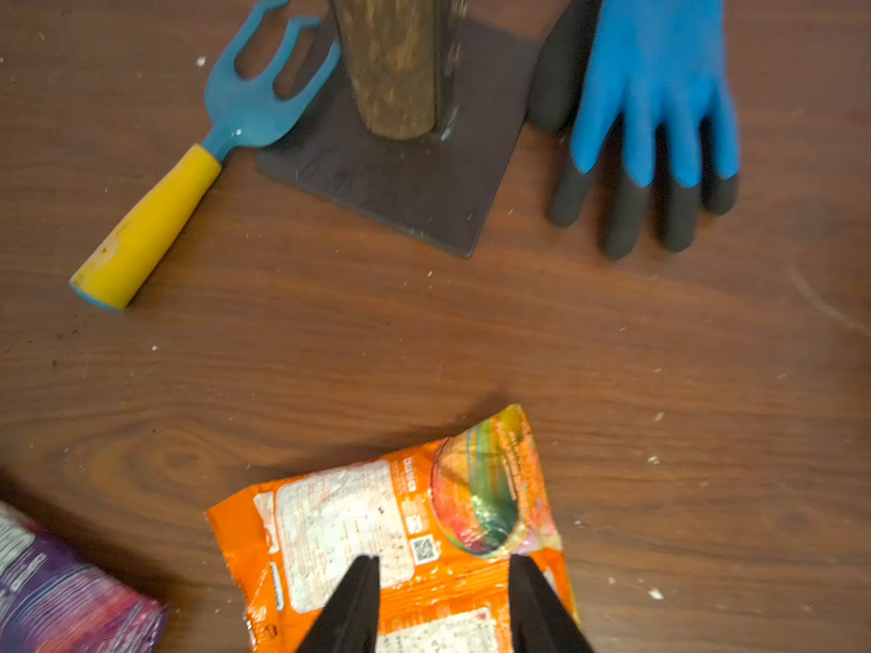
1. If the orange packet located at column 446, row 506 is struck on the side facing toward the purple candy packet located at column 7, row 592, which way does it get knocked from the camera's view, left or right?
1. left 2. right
2
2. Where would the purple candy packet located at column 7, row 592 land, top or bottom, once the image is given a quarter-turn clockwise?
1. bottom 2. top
2
